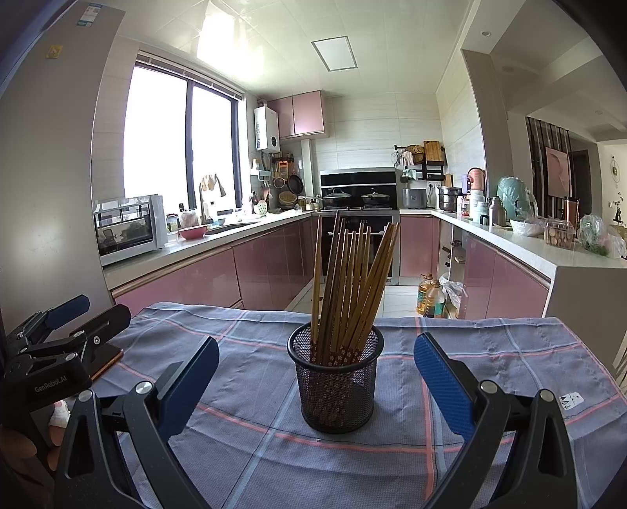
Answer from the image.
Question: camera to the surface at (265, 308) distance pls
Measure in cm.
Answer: 158.8 centimetres

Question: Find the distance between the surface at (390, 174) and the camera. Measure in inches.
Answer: 97.9 inches

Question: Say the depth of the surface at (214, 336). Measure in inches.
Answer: 15.7 inches

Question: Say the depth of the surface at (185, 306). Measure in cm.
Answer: 49.6 centimetres

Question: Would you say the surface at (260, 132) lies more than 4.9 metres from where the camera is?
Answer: no

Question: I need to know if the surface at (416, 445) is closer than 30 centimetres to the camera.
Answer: yes

